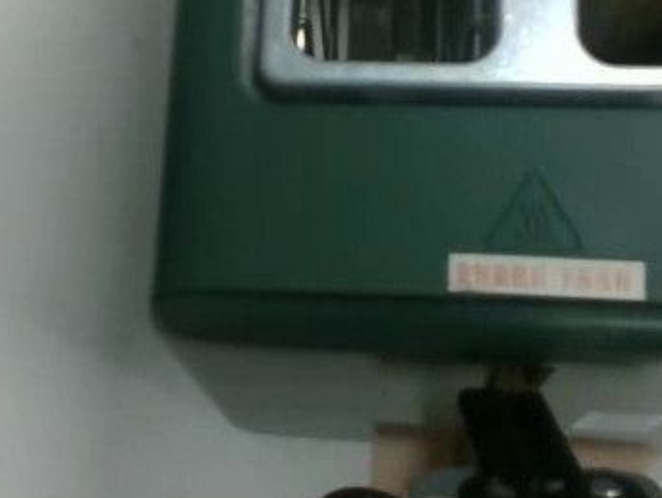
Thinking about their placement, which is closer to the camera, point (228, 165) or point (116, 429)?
point (228, 165)

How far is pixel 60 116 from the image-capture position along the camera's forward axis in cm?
37.9

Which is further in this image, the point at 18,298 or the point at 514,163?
the point at 18,298

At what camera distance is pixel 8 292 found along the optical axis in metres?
0.363

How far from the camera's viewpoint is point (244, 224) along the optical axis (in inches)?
7.71

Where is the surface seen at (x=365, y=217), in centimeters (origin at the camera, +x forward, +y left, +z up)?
(19.5, -0.6, 0.5)

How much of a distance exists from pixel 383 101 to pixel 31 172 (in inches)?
7.97

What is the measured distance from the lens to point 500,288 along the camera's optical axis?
19.1 centimetres

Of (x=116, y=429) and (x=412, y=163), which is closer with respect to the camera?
(x=412, y=163)

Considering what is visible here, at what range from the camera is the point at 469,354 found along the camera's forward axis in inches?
7.73

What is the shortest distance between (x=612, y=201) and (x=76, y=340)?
0.689 ft

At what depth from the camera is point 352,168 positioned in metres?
0.197

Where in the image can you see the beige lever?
(442, 456)

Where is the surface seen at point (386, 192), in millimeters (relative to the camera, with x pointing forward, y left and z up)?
(196, -9, 10)

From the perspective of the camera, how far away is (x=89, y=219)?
0.369 m

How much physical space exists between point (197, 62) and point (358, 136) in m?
0.031

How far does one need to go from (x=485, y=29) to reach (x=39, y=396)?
0.207 meters

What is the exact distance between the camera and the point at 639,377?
0.206 m
